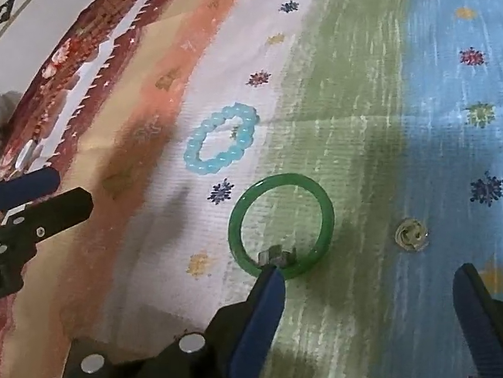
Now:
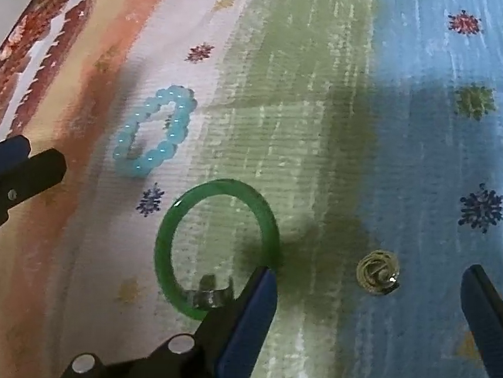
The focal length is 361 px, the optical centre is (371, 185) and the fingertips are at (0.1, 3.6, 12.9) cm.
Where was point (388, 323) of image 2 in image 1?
[420, 271]
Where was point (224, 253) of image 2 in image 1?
[289, 228]
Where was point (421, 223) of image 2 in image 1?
[442, 200]
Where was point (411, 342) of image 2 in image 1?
[437, 286]
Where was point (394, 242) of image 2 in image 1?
[423, 213]
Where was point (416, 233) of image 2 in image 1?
[439, 207]
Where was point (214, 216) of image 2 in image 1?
[280, 201]
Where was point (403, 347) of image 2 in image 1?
[431, 290]
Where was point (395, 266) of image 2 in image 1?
[424, 230]
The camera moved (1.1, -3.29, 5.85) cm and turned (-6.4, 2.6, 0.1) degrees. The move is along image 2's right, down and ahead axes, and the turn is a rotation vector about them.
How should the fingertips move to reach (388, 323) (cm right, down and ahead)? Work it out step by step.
In image 1: (420, 271)
Lens distortion: small
With the camera's turn undone = (420, 271) rotated by (6.4, -2.6, -0.1) degrees = (403, 229)
Parallax in y = 229 - 323 = -94 px
Pixels from centre = 229 - 185 = 44 px
Depth = (focal length × move down - pixels from centre × move ahead) / parallax = (361 × (-3.29) - 44 × 5.85) / (-94) = (-1187.69 - 257.4) / (-94) = -1445.09 / (-94) = 15.4 cm
Right of the camera ≈ 0.8 cm
Down from the camera ≈ 6.2 cm
Offset = (right, down, depth) - fingertips = (0.8, 6.2, 15.4) - (0.1, 3.6, 12.9) = (0.7, 2.6, 2.5) cm
Between the fingers? no
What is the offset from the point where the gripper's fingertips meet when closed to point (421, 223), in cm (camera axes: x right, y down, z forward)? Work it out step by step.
In image 1: (442, 200)
Lens distortion: small
With the camera's turn undone = (442, 200) rotated by (6.4, -2.6, -0.1) degrees = (425, 160)
Parallax in y = 160 - 223 = -63 px
Pixels from centre = 160 - 185 = -25 px
Depth = (focal length × move down - pixels from centre × move ahead) / parallax = (361 × (-3.29) - (-25) × 5.85) / (-63) = (-1187.69 - (-146.25)) / (-63) = -1041.44 / (-63) = 16.5 cm
Right of the camera = (x - centre x) × depth / focal length = (421 - 371) × 16.5 / 361 = 2.3 cm
Down from the camera = (y - centre y) × depth / focal length = (223 - 185) × 16.5 / 361 = 1.7 cm
Offset = (right, down, depth) - fingertips = (2.3, 1.7, 16.5) - (0.1, 3.6, 12.9) = (2.2, -1.9, 3.6) cm
Between the fingers? no
